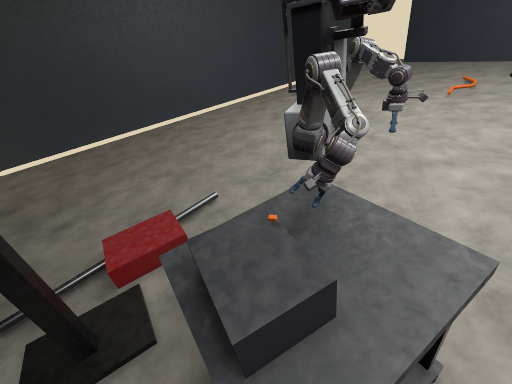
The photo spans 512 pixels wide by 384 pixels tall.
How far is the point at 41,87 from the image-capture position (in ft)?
15.053

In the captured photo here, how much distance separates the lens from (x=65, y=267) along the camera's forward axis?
2.173 meters

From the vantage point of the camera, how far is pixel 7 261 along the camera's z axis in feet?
3.444

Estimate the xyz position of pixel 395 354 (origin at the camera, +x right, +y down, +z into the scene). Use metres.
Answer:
(0.327, 0.381, 0.589)

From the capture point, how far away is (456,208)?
2022 millimetres

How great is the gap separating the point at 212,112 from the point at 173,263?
5483 mm

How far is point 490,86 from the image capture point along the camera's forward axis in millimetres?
4361

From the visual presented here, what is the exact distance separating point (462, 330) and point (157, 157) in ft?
13.185

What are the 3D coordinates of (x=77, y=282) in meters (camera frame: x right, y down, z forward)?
(-1.369, 0.694, 1.925)

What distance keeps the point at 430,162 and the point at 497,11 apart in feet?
18.473

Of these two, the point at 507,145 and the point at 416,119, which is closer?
the point at 507,145

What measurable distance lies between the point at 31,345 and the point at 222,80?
6.114m

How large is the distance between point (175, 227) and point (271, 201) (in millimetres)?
1208

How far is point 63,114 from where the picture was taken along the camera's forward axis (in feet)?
16.088

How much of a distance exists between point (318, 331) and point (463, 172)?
2590 mm

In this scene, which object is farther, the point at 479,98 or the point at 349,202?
the point at 479,98

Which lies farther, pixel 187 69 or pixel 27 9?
pixel 187 69

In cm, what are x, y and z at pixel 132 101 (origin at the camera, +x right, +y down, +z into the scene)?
(-268.2, -196.6, 545.1)

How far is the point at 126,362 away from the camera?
1412 millimetres

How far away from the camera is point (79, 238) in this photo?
250.1 cm

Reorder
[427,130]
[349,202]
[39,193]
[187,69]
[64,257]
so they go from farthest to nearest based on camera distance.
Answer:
[187,69], [39,193], [427,130], [64,257], [349,202]

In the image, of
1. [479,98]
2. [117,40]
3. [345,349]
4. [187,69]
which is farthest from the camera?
[187,69]

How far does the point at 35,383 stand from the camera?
136.3 cm
